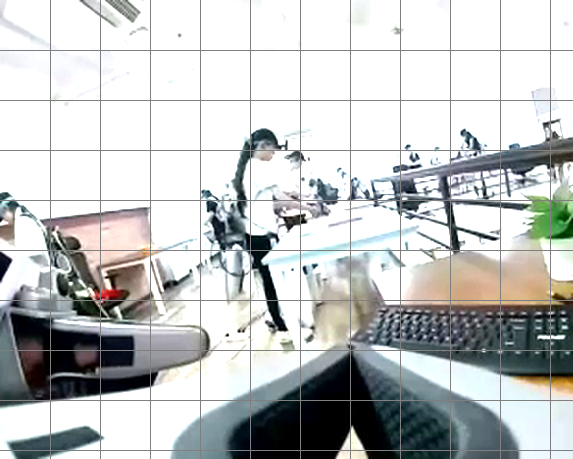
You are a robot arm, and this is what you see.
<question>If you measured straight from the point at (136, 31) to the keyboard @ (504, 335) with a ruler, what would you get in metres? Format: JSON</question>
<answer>{"answer_m": 3.6}</answer>
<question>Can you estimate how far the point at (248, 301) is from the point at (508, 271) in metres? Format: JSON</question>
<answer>{"answer_m": 3.2}</answer>
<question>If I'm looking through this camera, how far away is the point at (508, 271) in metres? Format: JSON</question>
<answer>{"answer_m": 0.5}</answer>
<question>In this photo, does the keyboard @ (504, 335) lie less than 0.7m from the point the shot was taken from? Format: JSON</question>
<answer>{"answer": true}</answer>
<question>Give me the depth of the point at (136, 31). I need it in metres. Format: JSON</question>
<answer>{"answer_m": 2.5}</answer>
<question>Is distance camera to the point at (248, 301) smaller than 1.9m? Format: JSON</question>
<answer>{"answer": false}</answer>
